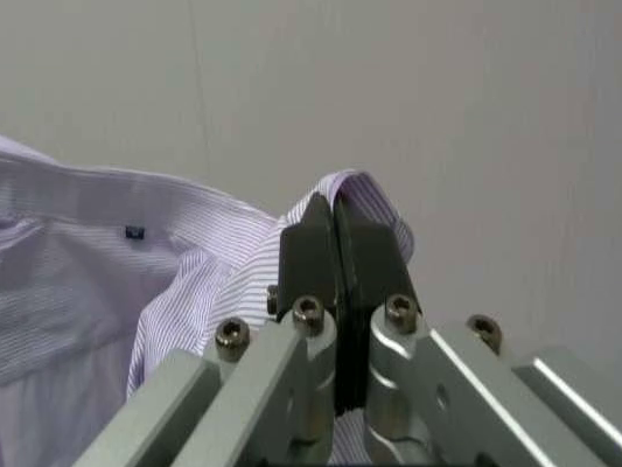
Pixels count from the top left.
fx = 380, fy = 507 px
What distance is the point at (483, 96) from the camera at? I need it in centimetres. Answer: 44.1 centimetres
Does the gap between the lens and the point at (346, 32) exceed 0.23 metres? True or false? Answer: true
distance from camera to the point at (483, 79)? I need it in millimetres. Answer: 436 millimetres
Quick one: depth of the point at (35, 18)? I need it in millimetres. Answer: 663 millimetres
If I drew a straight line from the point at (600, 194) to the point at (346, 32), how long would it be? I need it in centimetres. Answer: 31.9 centimetres
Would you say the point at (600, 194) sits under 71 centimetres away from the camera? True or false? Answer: true
